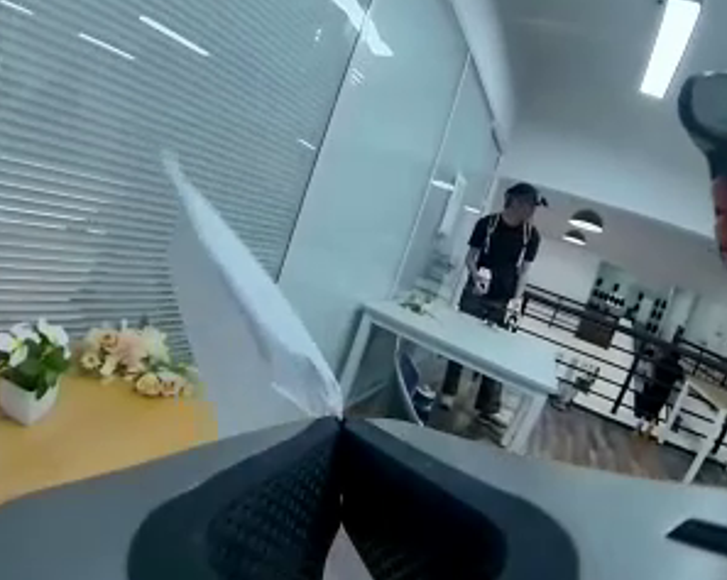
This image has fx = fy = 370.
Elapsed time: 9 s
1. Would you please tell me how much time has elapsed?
9 s
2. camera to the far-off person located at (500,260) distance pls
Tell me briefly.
8.3 ft.
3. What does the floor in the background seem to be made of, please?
Wood or wood-look planks
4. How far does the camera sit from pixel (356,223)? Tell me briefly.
Estimated at 5.1 ft.
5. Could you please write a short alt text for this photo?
A robot gripper holds up a white sheet in a bright, glass-walled office.
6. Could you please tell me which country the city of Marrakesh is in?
Morocco
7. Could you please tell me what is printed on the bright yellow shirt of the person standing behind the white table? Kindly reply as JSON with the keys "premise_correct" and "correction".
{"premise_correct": false, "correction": "The person behind the white table is wearing a black shirt, not a bright yellow one."}
